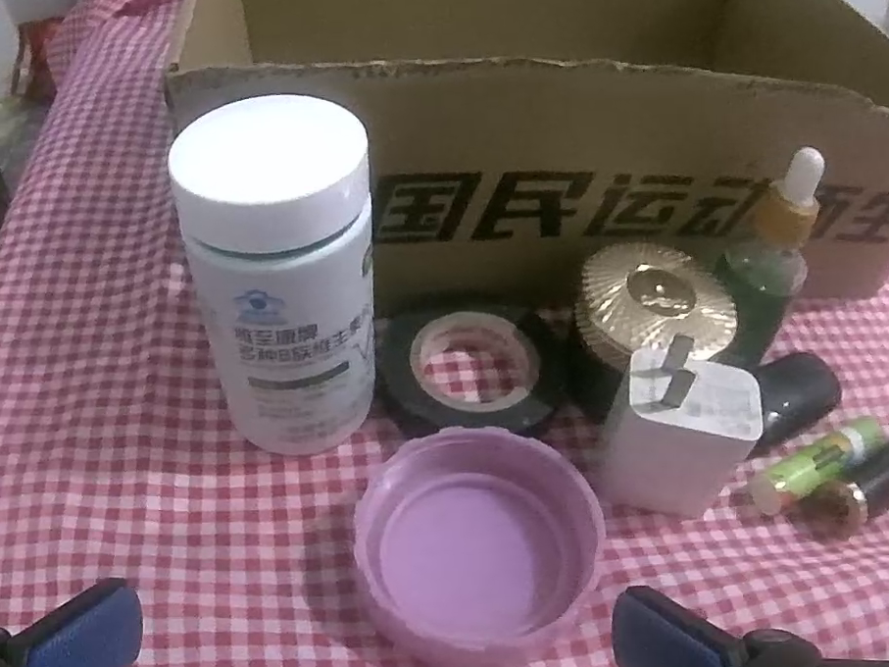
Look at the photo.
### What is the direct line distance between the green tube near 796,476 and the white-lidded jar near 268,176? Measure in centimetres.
19.0 centimetres

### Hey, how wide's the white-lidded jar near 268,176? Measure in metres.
0.046 metres

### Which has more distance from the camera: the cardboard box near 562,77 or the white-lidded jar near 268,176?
the cardboard box

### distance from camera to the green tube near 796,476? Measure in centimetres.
22.0 centimetres

